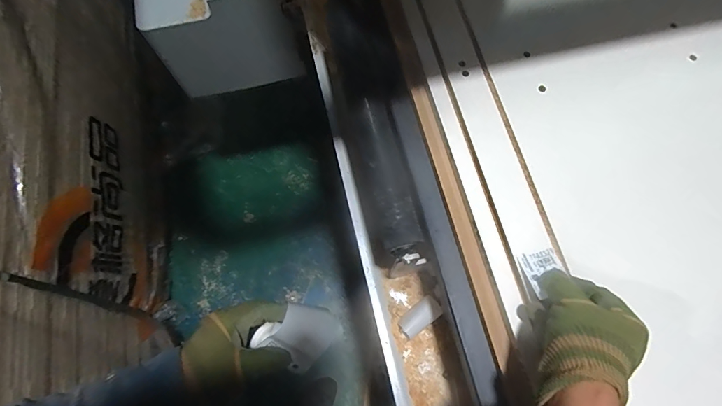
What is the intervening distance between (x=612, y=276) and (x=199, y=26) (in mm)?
877

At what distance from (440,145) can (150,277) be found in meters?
1.08

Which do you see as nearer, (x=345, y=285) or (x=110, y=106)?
(x=110, y=106)

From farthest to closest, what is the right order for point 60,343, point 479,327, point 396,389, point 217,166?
point 217,166, point 60,343, point 396,389, point 479,327

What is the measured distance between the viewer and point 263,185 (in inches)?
60.06

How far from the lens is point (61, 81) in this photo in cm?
93.8

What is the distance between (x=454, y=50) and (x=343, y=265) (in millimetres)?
970

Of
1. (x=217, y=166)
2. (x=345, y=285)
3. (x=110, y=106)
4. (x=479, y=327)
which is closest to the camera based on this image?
(x=479, y=327)

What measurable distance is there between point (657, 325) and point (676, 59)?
38.3 centimetres

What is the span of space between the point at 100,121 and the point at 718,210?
1329 millimetres

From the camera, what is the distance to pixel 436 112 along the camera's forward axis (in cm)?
52.6

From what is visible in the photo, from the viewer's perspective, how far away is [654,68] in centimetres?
54.4

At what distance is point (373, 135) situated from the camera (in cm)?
53.1

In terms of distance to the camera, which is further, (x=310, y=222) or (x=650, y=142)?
(x=310, y=222)

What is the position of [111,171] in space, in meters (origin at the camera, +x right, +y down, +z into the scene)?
(-0.683, -0.087, 1.080)

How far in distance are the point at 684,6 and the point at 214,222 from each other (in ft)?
4.66

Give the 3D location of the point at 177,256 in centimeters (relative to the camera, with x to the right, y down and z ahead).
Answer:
(-66.0, 19.2, 141.7)

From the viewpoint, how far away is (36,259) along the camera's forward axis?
758 mm

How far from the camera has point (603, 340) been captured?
1.075 ft

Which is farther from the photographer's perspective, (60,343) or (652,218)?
(60,343)

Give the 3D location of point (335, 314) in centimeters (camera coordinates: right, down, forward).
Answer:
(-8.6, 37.6, 133.0)

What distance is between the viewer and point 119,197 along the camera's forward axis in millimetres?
1092

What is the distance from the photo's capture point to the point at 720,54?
0.55m
